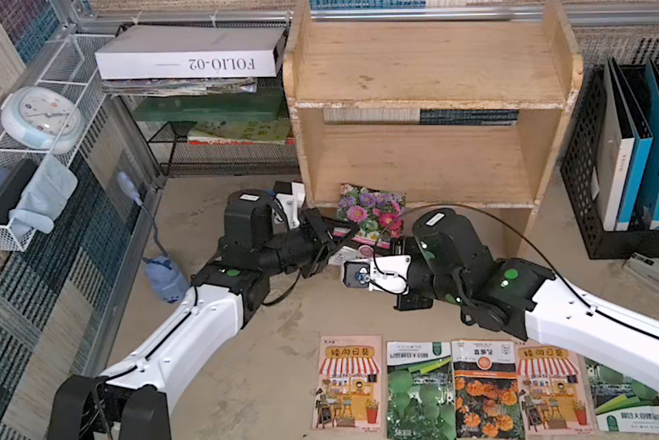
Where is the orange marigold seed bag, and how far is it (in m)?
(487, 403), 0.876 m
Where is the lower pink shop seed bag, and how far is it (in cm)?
(348, 393), 89.3 cm
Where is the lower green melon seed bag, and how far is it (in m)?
(421, 408), 0.874 m
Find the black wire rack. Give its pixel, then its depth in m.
(240, 124), 1.039 m
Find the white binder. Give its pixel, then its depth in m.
(616, 156), 0.866 m
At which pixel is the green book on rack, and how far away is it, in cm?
(215, 115), 95.3 cm
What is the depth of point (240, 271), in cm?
65.5
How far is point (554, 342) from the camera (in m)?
0.55
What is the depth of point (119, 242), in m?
1.13
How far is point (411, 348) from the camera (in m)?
0.94
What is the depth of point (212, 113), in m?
0.96
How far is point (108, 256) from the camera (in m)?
1.08
